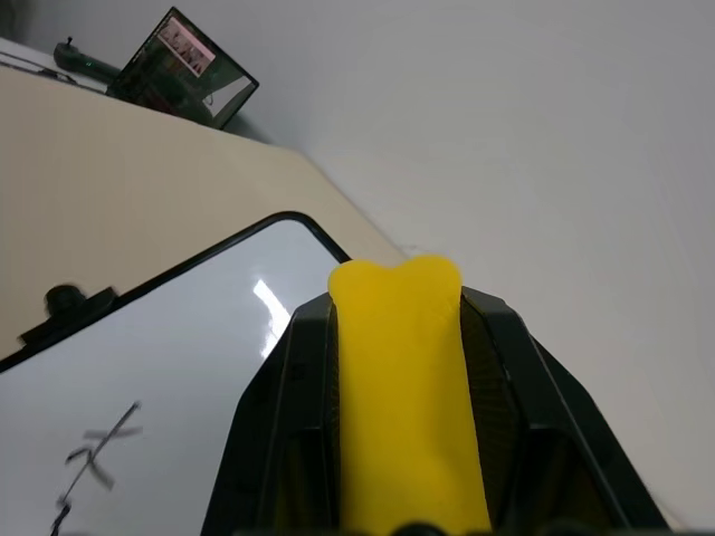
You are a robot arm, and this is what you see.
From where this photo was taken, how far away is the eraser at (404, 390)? 8 cm
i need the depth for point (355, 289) 9 cm
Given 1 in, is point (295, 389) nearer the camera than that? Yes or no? No
